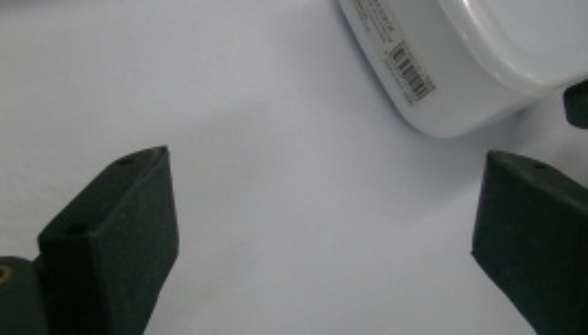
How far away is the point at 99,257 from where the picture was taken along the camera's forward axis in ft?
0.230

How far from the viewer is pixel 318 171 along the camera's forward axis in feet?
0.662

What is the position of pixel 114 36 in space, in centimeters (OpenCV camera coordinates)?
(-6.9, -5.1, 18.7)

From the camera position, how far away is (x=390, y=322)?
7.39 inches

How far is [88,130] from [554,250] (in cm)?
14.8

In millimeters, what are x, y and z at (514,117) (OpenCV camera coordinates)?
(127, -29, 274)

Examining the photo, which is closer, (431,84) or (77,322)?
(77,322)

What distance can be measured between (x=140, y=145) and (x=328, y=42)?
0.108m

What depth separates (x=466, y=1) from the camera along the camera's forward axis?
0.610ft

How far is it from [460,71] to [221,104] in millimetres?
100

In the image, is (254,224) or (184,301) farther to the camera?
(254,224)

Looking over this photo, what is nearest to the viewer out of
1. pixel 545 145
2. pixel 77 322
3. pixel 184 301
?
pixel 77 322

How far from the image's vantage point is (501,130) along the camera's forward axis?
26.5cm

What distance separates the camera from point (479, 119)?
0.705ft

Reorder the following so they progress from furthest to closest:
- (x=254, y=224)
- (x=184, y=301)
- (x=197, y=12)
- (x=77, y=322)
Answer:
(x=197, y=12)
(x=254, y=224)
(x=184, y=301)
(x=77, y=322)

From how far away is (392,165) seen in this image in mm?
221

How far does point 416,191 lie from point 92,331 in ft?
0.566

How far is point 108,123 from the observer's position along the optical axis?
0.563 feet

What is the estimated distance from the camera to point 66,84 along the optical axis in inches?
6.73

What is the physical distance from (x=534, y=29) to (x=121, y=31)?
0.544 ft

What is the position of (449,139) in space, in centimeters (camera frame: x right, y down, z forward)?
(8.0, -1.4, 24.4)

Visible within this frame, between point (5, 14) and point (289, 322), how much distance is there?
5.94 inches

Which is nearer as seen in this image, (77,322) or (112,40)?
(77,322)
